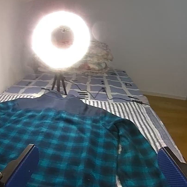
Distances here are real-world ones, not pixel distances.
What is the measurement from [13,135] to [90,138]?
27.5cm

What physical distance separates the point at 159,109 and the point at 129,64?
2.335 feet

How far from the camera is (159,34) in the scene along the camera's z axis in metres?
1.670

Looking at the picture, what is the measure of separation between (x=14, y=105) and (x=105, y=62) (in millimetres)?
939

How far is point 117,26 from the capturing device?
1.639 meters

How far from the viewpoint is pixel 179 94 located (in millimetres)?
1963

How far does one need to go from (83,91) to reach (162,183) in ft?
2.389

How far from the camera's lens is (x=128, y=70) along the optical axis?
6.056 ft

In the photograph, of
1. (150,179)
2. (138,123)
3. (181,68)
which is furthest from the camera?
(181,68)

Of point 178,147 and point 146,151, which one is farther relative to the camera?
point 178,147

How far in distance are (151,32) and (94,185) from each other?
1.867m

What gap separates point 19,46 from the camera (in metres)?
1.048

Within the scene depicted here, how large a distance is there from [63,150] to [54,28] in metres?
0.632

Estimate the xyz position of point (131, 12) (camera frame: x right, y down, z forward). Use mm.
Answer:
(465, -1029, 1563)

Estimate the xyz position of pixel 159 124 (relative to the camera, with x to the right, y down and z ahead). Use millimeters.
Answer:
(312, 146, 623)

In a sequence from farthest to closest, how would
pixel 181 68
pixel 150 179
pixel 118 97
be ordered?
1. pixel 181 68
2. pixel 118 97
3. pixel 150 179

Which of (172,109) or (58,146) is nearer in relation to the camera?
(58,146)

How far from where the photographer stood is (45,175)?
31.6 cm

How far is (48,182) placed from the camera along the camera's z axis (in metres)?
0.296

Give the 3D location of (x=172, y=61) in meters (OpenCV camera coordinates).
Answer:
(1.123, -0.475, 1.800)

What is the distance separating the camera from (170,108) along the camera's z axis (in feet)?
5.036

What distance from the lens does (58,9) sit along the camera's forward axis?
152.4 centimetres
